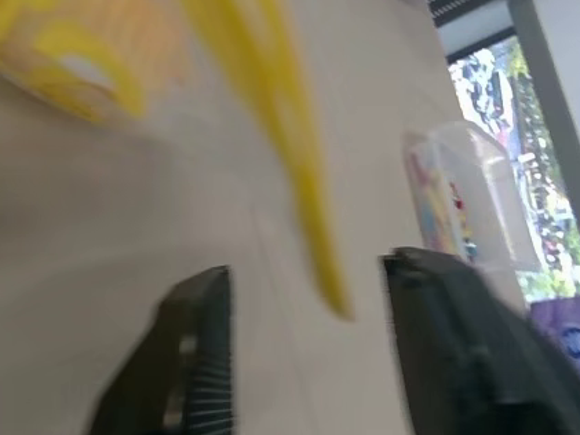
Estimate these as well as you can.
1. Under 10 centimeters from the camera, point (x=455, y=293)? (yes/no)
Yes
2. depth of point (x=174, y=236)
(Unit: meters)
0.158 meters
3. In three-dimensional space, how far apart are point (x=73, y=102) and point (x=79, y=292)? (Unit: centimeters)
4.5 centimeters
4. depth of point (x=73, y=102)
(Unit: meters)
0.124 meters
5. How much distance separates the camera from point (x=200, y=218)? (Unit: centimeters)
17.0 centimeters
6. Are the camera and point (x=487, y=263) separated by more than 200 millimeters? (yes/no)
Yes
